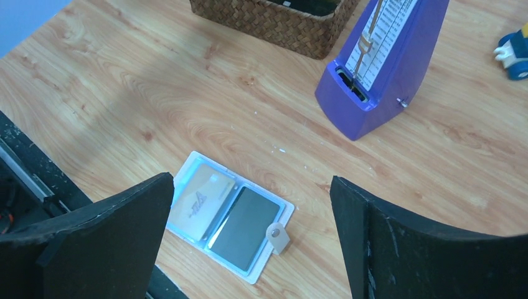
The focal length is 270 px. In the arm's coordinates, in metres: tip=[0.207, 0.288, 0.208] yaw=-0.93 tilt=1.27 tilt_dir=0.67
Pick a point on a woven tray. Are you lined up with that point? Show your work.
Woven tray: at (305, 32)
Spot straight below the gripper: (273, 221)
Offset right in the image ≈ 0.051 m
Offset up in the image ≈ 0.250 m
Image right, in the arm's axes = (cos(yaw), sin(yaw)) = (cos(-0.93), sin(-0.93)) = (0.598, -0.802)
Image up, in the arm's axes = (-sin(yaw), cos(yaw)) = (0.802, 0.598)
Move = offset right × image right + offset up × image up = 0.051 × (0.598, -0.802) + 0.250 × (0.802, 0.598) = (0.231, 0.109) m
New position = tip + move = (0.207, 0.288) + (0.231, 0.109) = (0.438, 0.397) m
Length of the move = √(0.231² + 0.109²) = 0.255 m
Lined up (within 0.02 m)? 0.255 ≥ 0.02, so no
